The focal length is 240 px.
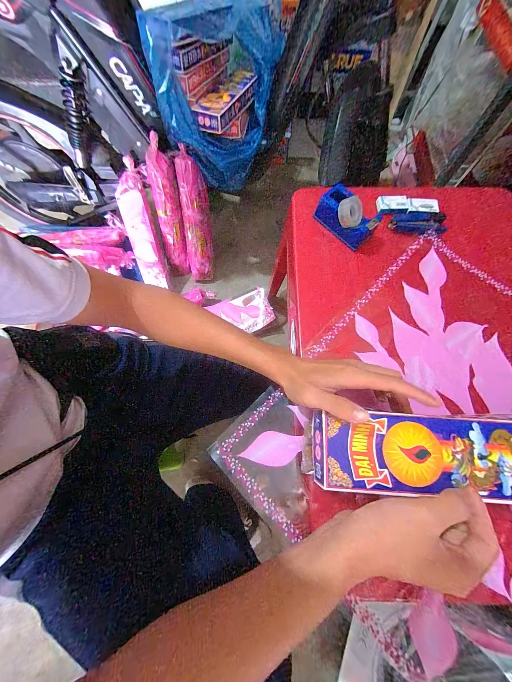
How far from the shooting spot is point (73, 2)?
0.481 metres

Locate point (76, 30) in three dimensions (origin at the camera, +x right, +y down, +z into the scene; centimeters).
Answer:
(-38.8, -67.1, 51.7)

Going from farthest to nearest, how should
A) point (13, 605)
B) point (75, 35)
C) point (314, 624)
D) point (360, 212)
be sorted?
point (13, 605) > point (75, 35) > point (360, 212) > point (314, 624)

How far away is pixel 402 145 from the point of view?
1213mm

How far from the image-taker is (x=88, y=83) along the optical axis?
1.900ft

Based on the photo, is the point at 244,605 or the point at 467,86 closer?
the point at 244,605

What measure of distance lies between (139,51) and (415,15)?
1.240 m

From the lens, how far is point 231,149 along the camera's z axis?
0.663 m

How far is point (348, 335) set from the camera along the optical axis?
376mm

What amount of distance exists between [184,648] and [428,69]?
6.207 feet

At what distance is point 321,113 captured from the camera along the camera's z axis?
0.762 meters

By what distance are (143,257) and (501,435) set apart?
960 millimetres

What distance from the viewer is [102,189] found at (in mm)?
804

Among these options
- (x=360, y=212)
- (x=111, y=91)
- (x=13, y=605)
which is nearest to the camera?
(x=360, y=212)

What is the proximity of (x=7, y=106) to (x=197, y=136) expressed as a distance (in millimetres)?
541

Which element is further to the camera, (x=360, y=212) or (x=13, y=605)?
(x=13, y=605)

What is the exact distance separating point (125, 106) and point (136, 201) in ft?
0.719

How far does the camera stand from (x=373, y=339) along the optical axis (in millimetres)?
374

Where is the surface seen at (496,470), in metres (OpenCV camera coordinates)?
(0.249, 0.134, 0.248)

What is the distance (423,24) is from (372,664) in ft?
7.081

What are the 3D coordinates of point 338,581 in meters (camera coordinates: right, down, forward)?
(0.067, 0.197, 0.196)

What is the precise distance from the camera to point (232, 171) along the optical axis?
2.379 ft

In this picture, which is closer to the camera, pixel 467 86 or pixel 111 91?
pixel 111 91
